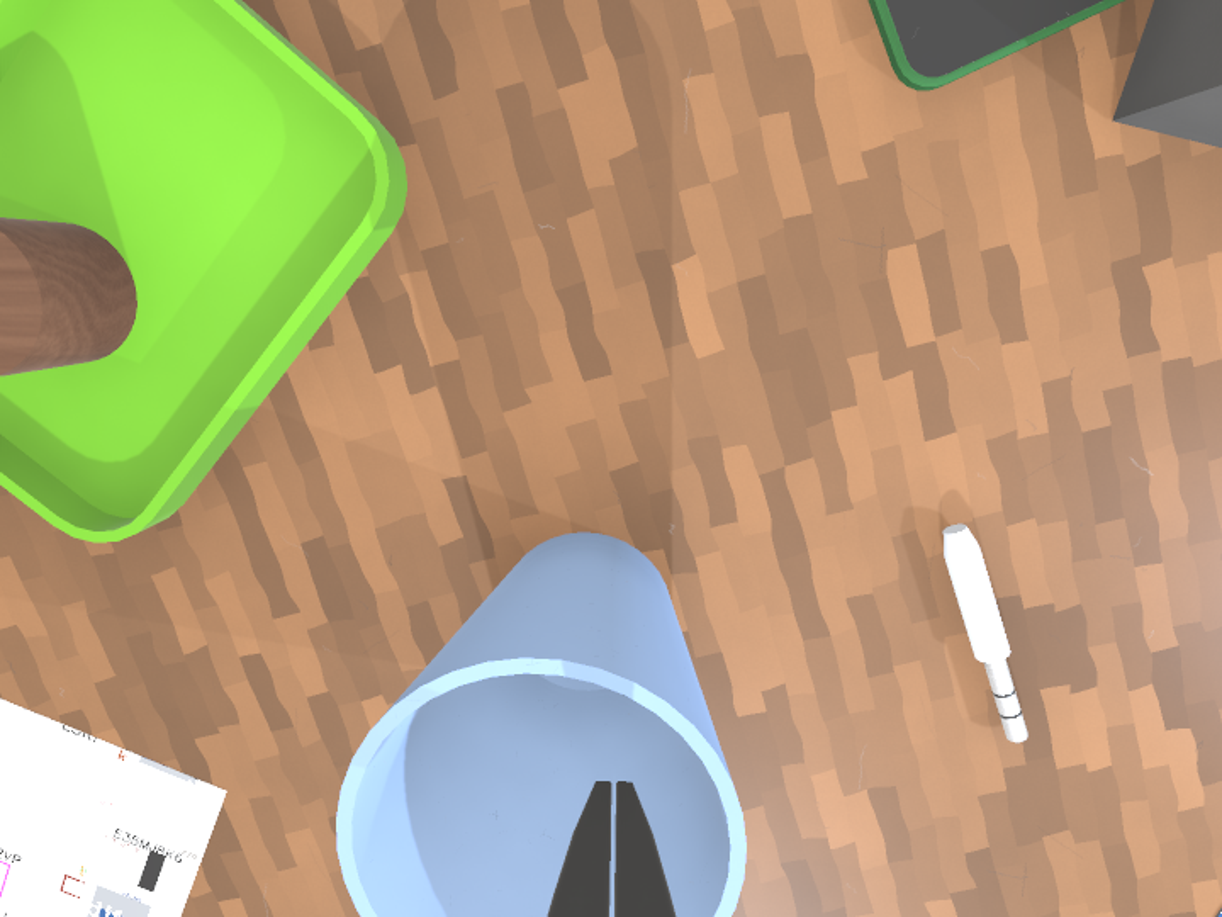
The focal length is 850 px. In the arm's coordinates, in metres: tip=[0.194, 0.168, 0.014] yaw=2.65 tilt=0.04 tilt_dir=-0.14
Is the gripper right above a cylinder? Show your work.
Cylinder: pixel (60, 296)
Where the gripper would land: (631, 582)
Error right in the image ≈ -0.147 m
Error up in the image ≈ 0.084 m
Image right, in the arm's axes = (cos(yaw), sin(yaw)) = (cos(2.65), sin(2.65)) = (-0.882, 0.472)
Image up, in the arm's axes = (-sin(yaw), cos(yaw)) = (-0.472, -0.882)
Move = error right × image right + error up × image up = -0.147 × (-0.882, 0.472) + 0.084 × (-0.472, -0.882) = (0.090, -0.143) m
New position = tip + move = (0.194, 0.168) + (0.090, -0.143) = (0.284, 0.025) m
Length of the move = √(0.090² + (-0.143)²) = 0.169 m
Lined up (within 0.02 m)? 0.169 ≥ 0.02, so no
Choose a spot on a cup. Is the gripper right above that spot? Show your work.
Cup: pixel (540, 749)
Where the gripper would land: (631, 582)
Error right in the image ≈ -0.024 m
Error up in the image ≈ -0.038 m
Image right, in the arm's axes = (cos(yaw), sin(yaw)) = (cos(2.65), sin(2.65)) = (-0.882, 0.472)
Image up, in the arm's axes = (-sin(yaw), cos(yaw)) = (-0.472, -0.882)
Move = error right × image right + error up × image up = -0.024 × (-0.882, 0.472) + (-0.038) × (-0.472, -0.882) = (0.039, 0.022) m
New position = tip + move = (0.194, 0.168) + (0.039, 0.022) = (0.233, 0.190) m
Length of the move = √(0.039² + 0.022²) = 0.045 m
Lined up (within 0.02 m)? 0.045 ≥ 0.02, so no
